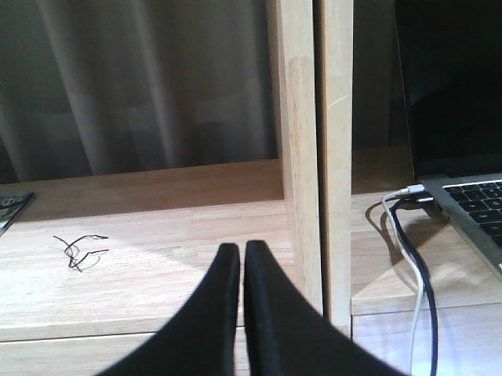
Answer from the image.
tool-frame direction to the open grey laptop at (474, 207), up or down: Down
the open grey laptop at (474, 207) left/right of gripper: Right
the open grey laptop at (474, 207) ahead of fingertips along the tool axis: 0.255 meters
